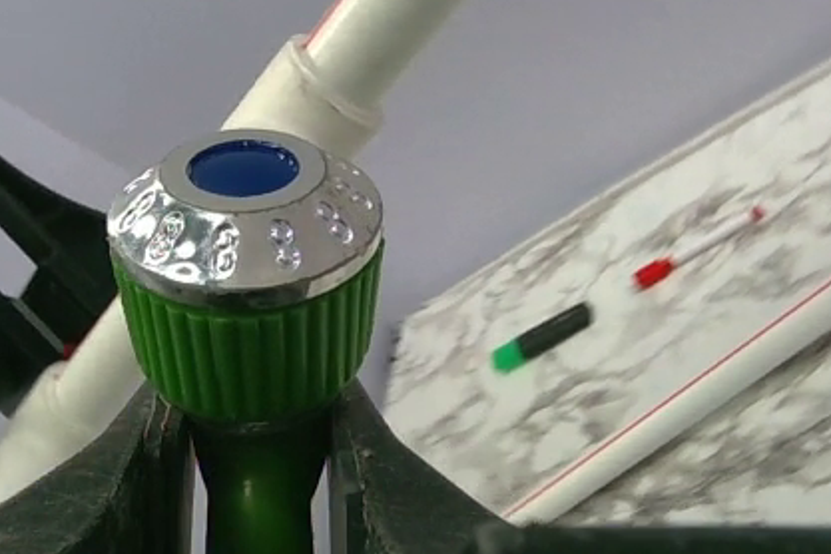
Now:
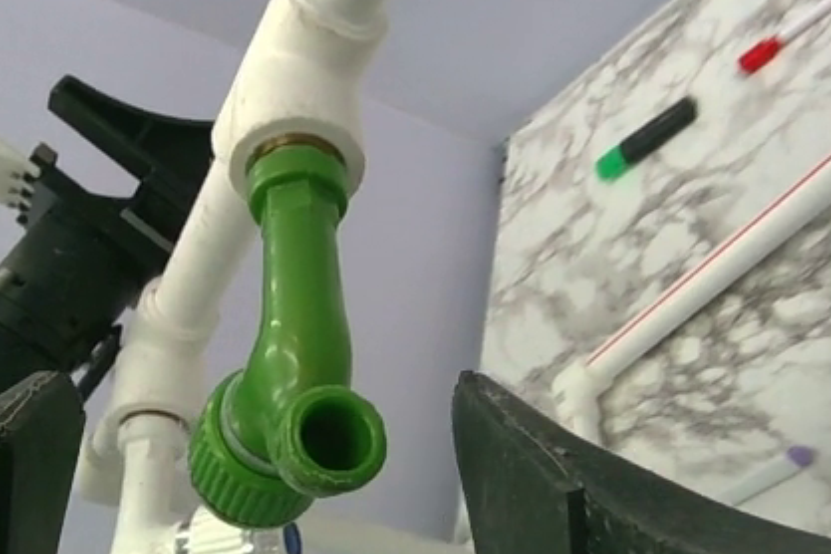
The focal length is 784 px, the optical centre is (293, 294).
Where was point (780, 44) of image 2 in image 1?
[672, 266]
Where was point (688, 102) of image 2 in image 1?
[584, 308]
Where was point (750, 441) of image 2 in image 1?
out of view
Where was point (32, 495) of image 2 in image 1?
on the gripper
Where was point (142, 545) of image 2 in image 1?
out of view
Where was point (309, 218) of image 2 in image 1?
moved
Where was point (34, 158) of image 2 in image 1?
out of view
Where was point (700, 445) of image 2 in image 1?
out of view
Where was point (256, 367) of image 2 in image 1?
moved
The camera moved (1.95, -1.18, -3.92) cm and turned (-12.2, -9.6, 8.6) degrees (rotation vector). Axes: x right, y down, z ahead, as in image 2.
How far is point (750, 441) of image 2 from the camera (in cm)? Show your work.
Match in image 1: out of view, so can't triangulate
Depth by eye ≈ 49.3 cm
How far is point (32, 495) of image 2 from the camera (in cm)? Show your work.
Match in image 1: it moves with the camera, so can't triangulate
Depth by eye ≈ 12.2 cm
